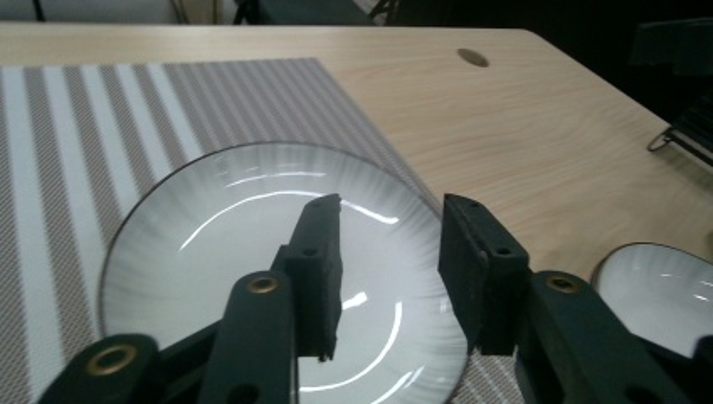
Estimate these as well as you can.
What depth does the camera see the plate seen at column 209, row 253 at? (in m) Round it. 0.20
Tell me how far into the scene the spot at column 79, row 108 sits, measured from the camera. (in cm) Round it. 25
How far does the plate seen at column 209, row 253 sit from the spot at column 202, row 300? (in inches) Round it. 1
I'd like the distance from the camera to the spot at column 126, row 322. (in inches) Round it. 6
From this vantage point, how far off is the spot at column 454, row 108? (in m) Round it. 0.40
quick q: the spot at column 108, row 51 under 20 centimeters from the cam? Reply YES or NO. NO.
